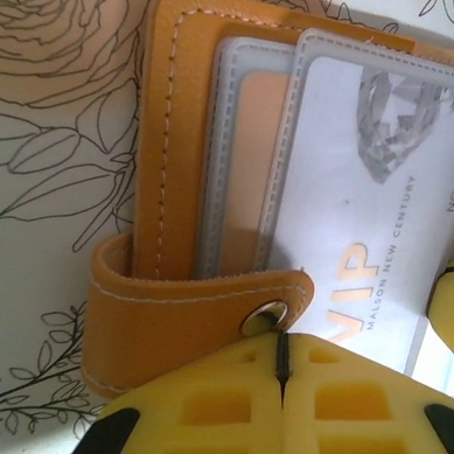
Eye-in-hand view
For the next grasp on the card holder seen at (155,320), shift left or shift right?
Left, no doubt.
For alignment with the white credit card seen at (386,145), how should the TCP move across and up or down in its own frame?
You'd move 2.2 centimetres to the right and 3.9 centimetres up.
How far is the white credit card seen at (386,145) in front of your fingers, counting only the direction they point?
About 2.0 centimetres, forward only.
